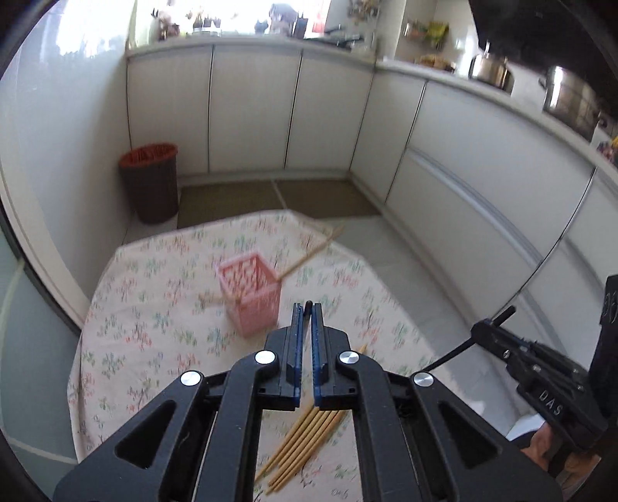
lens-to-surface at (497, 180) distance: 550 mm.
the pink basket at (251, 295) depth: 296 mm.
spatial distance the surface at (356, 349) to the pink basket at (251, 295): 199 mm.
